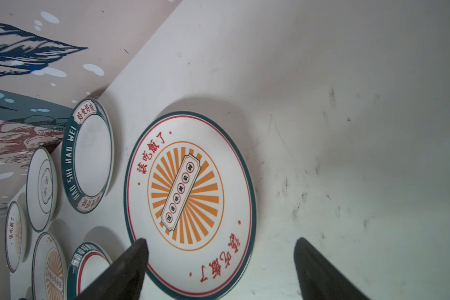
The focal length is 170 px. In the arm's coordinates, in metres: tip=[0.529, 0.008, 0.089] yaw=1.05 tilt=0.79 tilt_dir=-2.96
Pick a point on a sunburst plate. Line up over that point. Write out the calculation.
Sunburst plate: at (187, 194)
Where the gripper would land: (254, 221)
Gap right in the picture ≈ -0.083 m
Gap up in the picture ≈ 0.012 m
Picture right, in the arm's axes = (cos(yaw), sin(yaw)) = (cos(1.05), sin(1.05)) = (0.498, 0.867)
Picture up, in the arm's axes = (-sin(yaw), cos(yaw)) = (-0.867, 0.498)
Move = gap right × picture right + gap up × picture up = -0.083 × (0.498, 0.867) + 0.012 × (-0.867, 0.498) = (-0.052, -0.066) m
New position = tip + move = (0.529, 0.008) + (-0.052, -0.066) = (0.477, -0.058) m
Length of the move = √((-0.052)² + (-0.066)²) = 0.084 m
Lined up before the move (within 0.02 m)? 0.084 ≥ 0.02, so no
